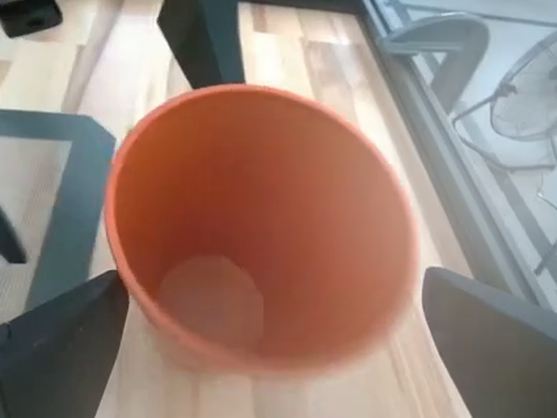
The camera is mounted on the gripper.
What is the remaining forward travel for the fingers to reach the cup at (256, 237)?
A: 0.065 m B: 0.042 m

A

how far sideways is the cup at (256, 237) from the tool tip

Left: 0.004 m

